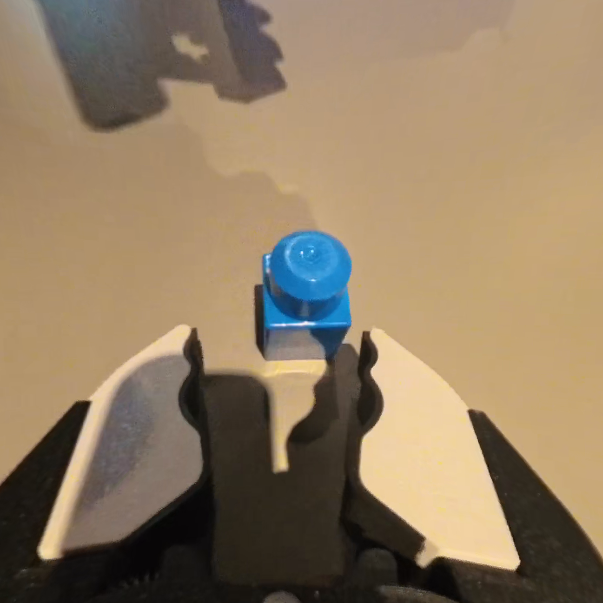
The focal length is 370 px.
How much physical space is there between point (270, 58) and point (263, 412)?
221 millimetres

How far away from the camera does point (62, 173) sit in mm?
202

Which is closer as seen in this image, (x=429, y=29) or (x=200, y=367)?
(x=200, y=367)

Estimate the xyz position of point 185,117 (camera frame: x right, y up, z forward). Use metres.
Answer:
(-0.068, 0.103, 0.229)

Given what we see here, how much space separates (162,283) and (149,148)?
0.086 m

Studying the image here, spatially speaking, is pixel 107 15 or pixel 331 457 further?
pixel 107 15

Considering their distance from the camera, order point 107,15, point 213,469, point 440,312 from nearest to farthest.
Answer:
point 213,469 < point 440,312 < point 107,15

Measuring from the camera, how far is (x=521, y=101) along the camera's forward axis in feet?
0.845

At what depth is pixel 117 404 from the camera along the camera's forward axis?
8.3 centimetres

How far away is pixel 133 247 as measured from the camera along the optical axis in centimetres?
18.6

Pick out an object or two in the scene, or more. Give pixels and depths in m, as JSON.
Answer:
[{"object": "blue block", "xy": [305, 293], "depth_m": 0.123}]

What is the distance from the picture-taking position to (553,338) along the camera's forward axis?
184 millimetres

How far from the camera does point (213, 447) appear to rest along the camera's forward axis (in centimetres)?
14.5

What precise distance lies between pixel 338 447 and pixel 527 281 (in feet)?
0.420

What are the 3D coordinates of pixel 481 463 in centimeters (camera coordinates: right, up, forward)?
(3.5, -3.3, 7.2)

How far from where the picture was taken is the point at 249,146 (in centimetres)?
22.3

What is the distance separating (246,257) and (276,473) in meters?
0.103

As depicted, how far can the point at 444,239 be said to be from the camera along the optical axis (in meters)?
0.205
